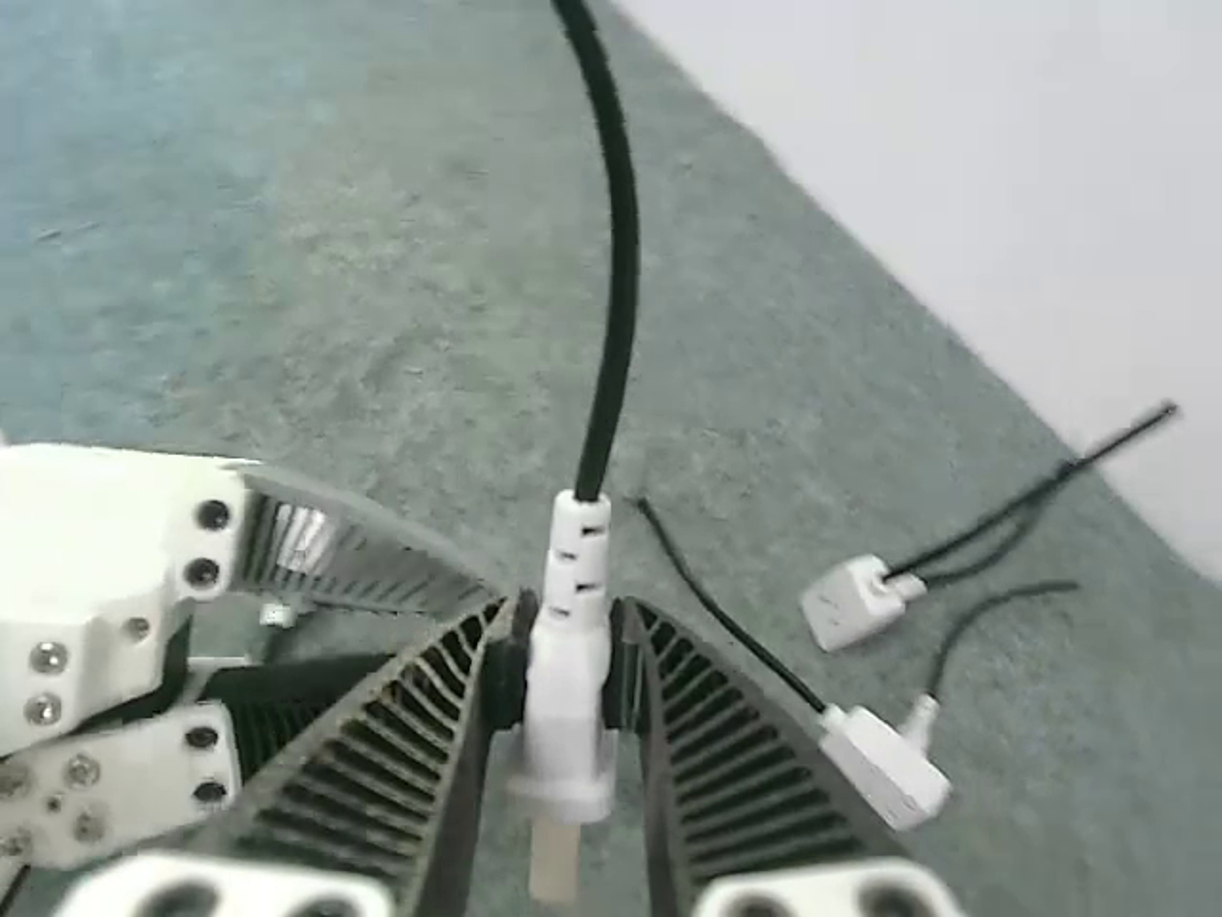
(1) For a 0.7 inches opening, is the small white plug at (850, 602) narrow enough? Write 1 for yes and 0 for no.
Solution: 0
